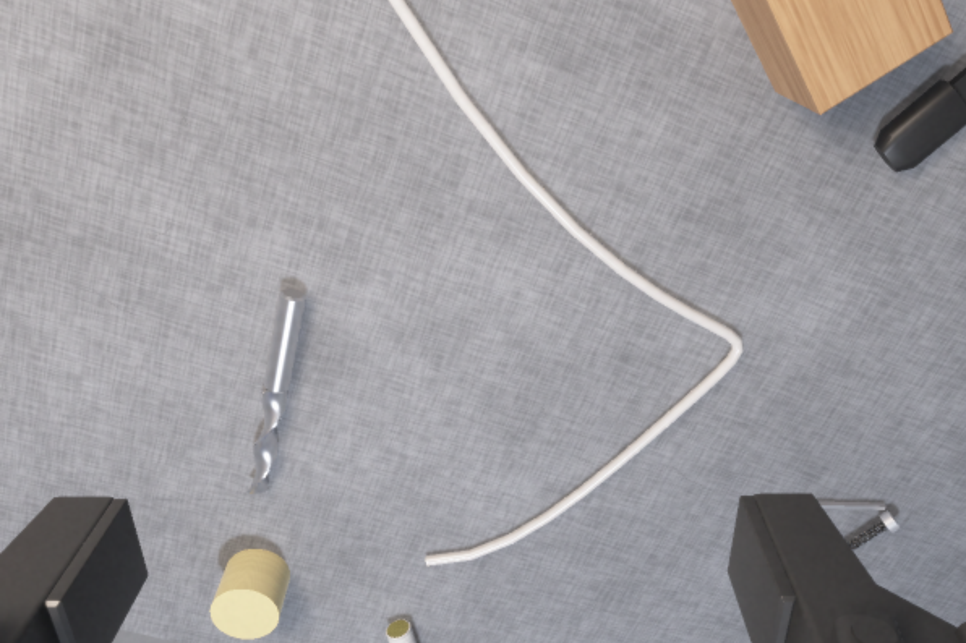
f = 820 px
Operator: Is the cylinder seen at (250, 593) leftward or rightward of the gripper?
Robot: left
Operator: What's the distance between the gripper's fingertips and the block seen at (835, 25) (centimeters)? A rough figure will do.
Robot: 25 centimeters
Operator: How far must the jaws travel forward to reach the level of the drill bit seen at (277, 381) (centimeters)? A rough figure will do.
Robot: 24 centimeters
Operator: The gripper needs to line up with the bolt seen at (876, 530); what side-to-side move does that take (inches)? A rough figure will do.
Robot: right by 8 inches
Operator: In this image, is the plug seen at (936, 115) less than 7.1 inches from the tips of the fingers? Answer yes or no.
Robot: no
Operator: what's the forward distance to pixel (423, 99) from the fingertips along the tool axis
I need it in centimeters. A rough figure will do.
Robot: 26 centimeters
